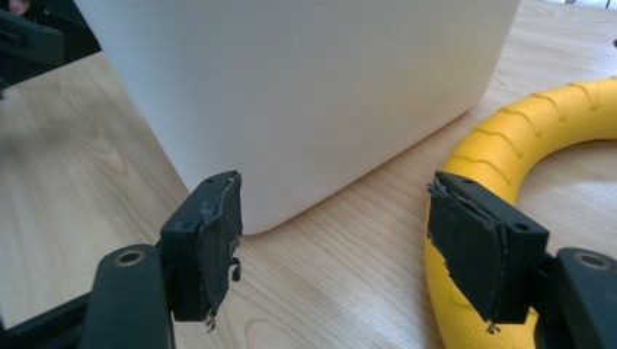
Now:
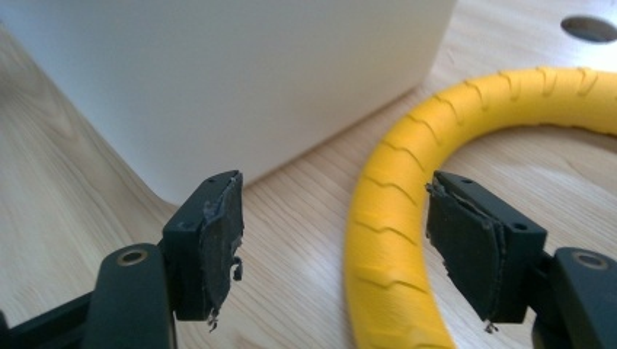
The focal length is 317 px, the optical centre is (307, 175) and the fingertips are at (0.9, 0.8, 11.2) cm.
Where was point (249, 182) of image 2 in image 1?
[306, 208]
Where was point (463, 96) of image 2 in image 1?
[536, 107]
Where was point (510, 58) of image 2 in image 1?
[567, 78]
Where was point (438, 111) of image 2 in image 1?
[511, 122]
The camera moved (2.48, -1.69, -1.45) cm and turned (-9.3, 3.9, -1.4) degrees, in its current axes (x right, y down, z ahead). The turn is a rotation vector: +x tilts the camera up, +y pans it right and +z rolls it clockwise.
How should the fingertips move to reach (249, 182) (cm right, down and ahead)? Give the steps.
In image 1: (306, 208)
Lens distortion: small
Corrected for the turn = (306, 208) rotated by (9.3, -3.9, 1.4) degrees = (284, 156)
Shift in x = 284 − 249 = 35 px
Pixels from centre = 284 − 307 = -23 px
Depth = (focal length × move right − pixels from centre × move ahead) / shift = (317 × 2.48 − (-23) × (-1.45)) / 35 = (786.16 − 33.35) / 35 = 752.81 / 35 = 21.5 cm
Right of the camera = (x − centre x) × depth / focal length = (249 − 307) × 21.5 / 317 = -3.9 cm
Down from the camera = (y − centre y) × depth / focal length = (182 − 175) × 21.5 / 317 = 0.5 cm
Offset = (right, down, depth) − fingertips = (-3.9, 0.5, 21.5) − (0.9, 0.8, 11.2) = (-4.8, -0.3, 10.3) cm
If I closed now, would that point be between the fingertips? no
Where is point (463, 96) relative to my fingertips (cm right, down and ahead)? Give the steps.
In image 1: (536, 107)
Lens distortion: small
Corrected for the turn = (536, 107) rotated by (9.3, -3.9, 1.4) degrees = (517, 61)
Shift in x = 517 − 463 = 54 px
Pixels from centre = 517 − 307 = 210 px
Depth = (focal length × move right − pixels from centre × move ahead) / shift = (317 × 2.48 − 210 × (-1.45)) / 54 = (786.16 − (-304.5)) / 54 = 1090.66 / 54 = 20.2 cm
Right of the camera = (x − centre x) × depth / focal length = (463 − 307) × 20.2 / 317 = 9.9 cm
Down from the camera = (y − centre y) × depth / focal length = (96 − 175) × 20.2 / 317 = -5.0 cm
Offset = (right, down, depth) − fingertips = (9.9, -5.0, 20.2) − (0.9, 0.8, 11.2) = (9.0, -5.8, 9.0) cm
If I closed now, would that point be between the fingertips? no
